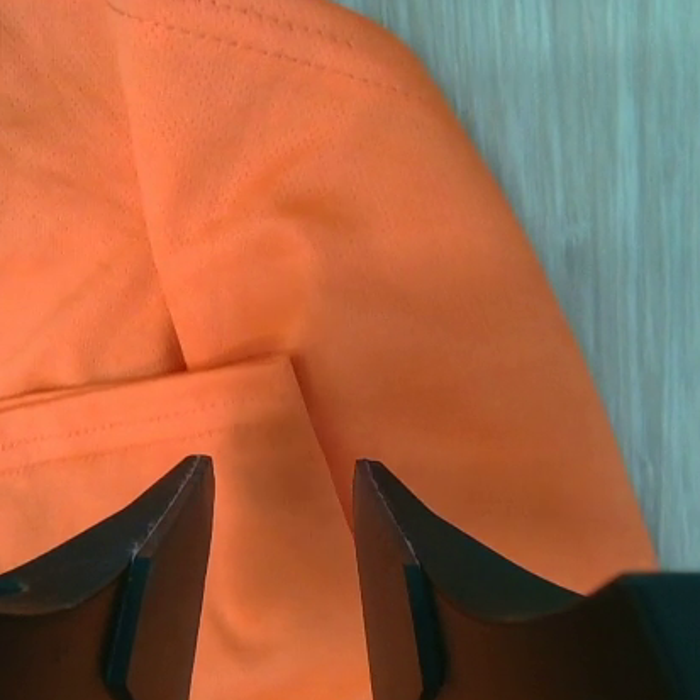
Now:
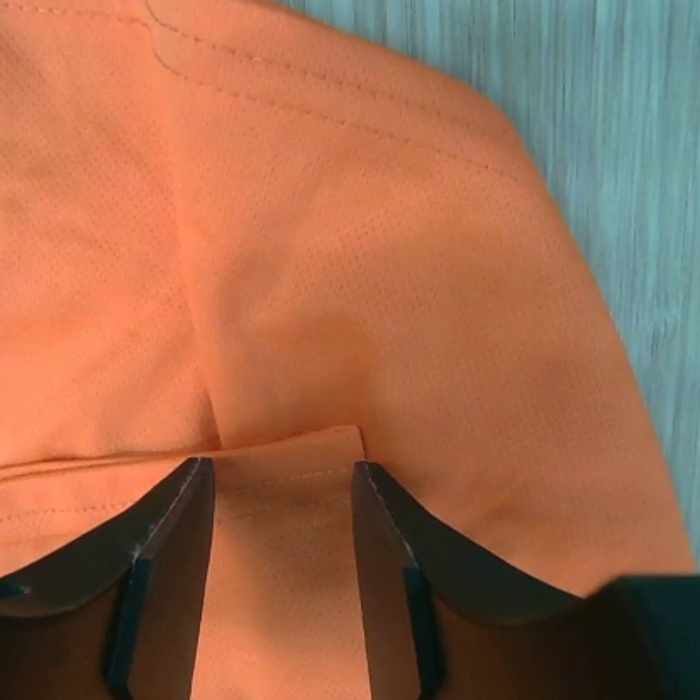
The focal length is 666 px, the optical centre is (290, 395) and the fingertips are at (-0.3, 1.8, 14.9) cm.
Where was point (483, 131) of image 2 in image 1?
[391, 60]
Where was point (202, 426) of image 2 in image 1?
[168, 348]
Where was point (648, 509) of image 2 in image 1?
[581, 427]
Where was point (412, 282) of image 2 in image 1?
[341, 202]
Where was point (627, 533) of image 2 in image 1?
[562, 450]
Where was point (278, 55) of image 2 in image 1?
out of view
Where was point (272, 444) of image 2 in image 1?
[231, 369]
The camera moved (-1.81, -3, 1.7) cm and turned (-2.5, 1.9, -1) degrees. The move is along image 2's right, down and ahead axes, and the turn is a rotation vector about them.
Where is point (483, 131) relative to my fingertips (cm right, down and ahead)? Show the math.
Same point in image 1: (391, 60)
Lens distortion: small
With the camera's turn undone = (391, 60) rotated by (2.5, -1.9, 1) degrees = (377, 26)
Parallax in x = 377 - 483 = -106 px
Pixels from centre = 377 - 290 = 87 px
Depth = (focal length * move right - pixels from centre * move ahead) / parallax = (666 * (-1.81) - 87 * 1.7) / (-106) = (-1205.46 - 147.9) / (-106) = -1353.36 / (-106) = 12.8 cm
Right of the camera = (x - centre x) * depth / focal length = (483 - 290) * 12.8 / 666 = 3.7 cm
Down from the camera = (y - centre y) * depth / focal length = (131 - 395) * 12.8 / 666 = -5.1 cm
From the fingertips = (right, down, depth) - fingertips = (3.7, -5.1, 12.8) - (-0.3, 1.8, 14.9) = (4.0, -6.9, -2.1) cm
Between the fingers? no
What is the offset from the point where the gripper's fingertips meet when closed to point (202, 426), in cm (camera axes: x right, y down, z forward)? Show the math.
Same point in image 1: (168, 348)
Lens distortion: small
With the camera's turn undone = (168, 348) rotated by (2.5, -1.9, 1) degrees = (146, 316)
Parallax in y = 316 - 426 = -110 px
Pixels from centre = 316 - 395 = -79 px
Depth = (focal length * move down - pixels from centre * move ahead) / parallax = (666 * (-3) - (-79) * 1.7) / (-110) = (-1998 - (-134.3)) / (-110) = -1863.7 / (-110) = 16.9 cm
Right of the camera = (x - centre x) * depth / focal length = (202 - 290) * 16.9 / 666 = -2.2 cm
Down from the camera = (y - centre y) * depth / focal length = (426 - 395) * 16.9 / 666 = 0.8 cm
From the fingertips = (right, down, depth) - fingertips = (-2.2, 0.8, 16.9) - (-0.3, 1.8, 14.9) = (-1.9, -1.0, 2.0) cm
Between the fingers? no
